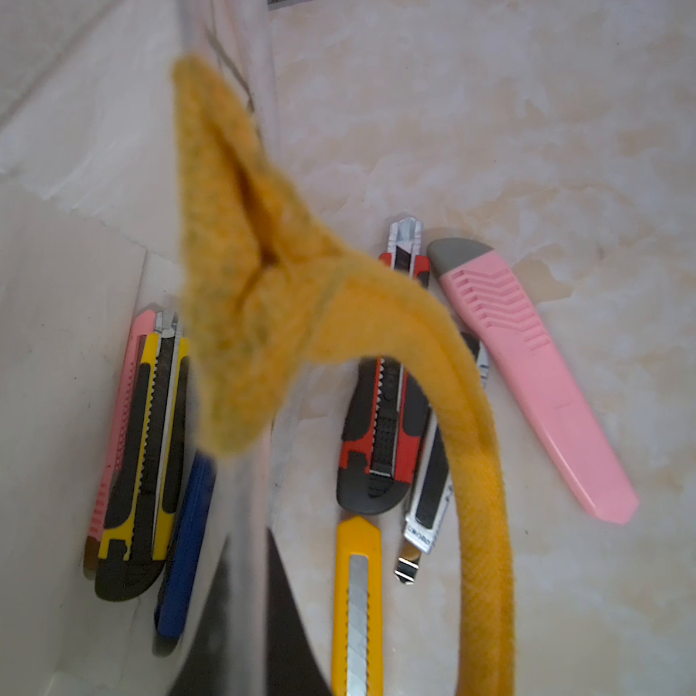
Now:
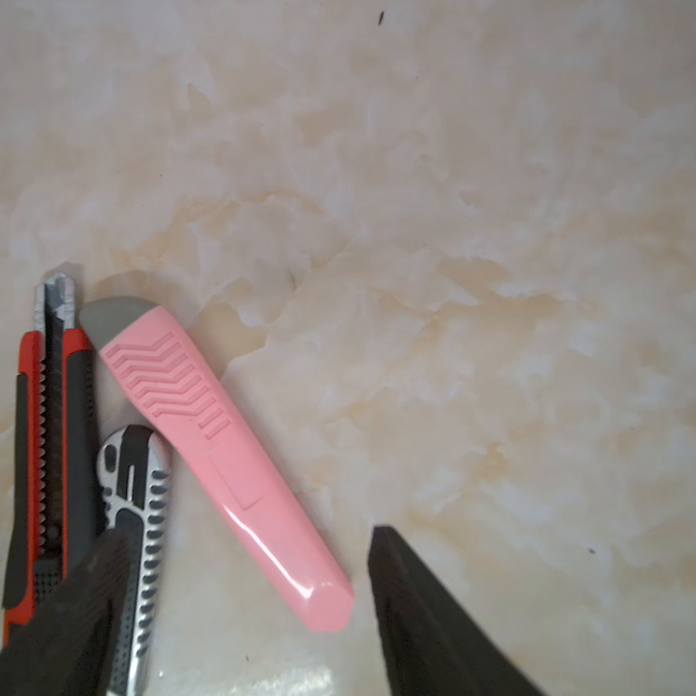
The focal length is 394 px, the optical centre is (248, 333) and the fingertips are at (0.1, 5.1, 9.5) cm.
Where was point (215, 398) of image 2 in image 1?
[539, 322]
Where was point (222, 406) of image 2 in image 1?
[543, 329]
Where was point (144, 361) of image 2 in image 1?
[484, 285]
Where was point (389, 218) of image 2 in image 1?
[695, 217]
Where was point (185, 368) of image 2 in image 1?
[517, 296]
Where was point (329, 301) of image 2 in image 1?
[632, 273]
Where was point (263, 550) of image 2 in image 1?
[562, 444]
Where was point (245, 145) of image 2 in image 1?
[569, 148]
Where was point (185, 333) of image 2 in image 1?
[513, 273]
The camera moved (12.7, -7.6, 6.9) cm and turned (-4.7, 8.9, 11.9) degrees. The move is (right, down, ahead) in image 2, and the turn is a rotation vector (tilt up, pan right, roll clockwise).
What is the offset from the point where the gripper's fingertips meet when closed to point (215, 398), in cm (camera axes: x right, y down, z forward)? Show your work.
Same point in image 1: (539, 322)
Lens distortion: small
Corrected for the turn = (539, 322) rotated by (4.7, -8.9, -11.9) degrees = (446, 243)
Parallax in x = 446 - 215 = 231 px
Pixels from centre = 446 - 248 = 198 px
Depth = (focal length × move right - pixels from centre × move ahead) / parallax = (394 × 12.7 - 198 × 6.9) / 231 = (5003.8 - 1366.2) / 231 = 3637.6 / 231 = 15.7 cm
Right of the camera ≈ -1.3 cm
Down from the camera ≈ 2.4 cm
Offset = (right, down, depth) - fingertips = (-1.3, 2.4, 15.7) - (0.1, 5.1, 9.5) = (-1.4, -2.7, 6.2) cm
If I closed now, would that point be between the fingertips? no
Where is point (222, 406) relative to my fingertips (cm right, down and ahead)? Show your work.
Same point in image 1: (543, 329)
Lens distortion: small
Corrected for the turn = (543, 329) rotated by (4.7, -8.9, -11.9) degrees = (450, 249)
Parallax in x = 450 - 222 = 228 px
Pixels from centre = 450 - 248 = 202 px
Depth = (focal length × move right - pixels from centre × move ahead) / parallax = (394 × 12.7 - 202 × 6.9) / 228 = (5003.8 - 1393.8) / 228 = 3610 / 228 = 15.8 cm
Right of the camera ≈ -1.1 cm
Down from the camera ≈ 2.7 cm
Offset = (right, down, depth) - fingertips = (-1.1, 2.7, 15.8) - (0.1, 5.1, 9.5) = (-1.2, -2.4, 6.3) cm
If I closed now, would that point be between the fingertips? no
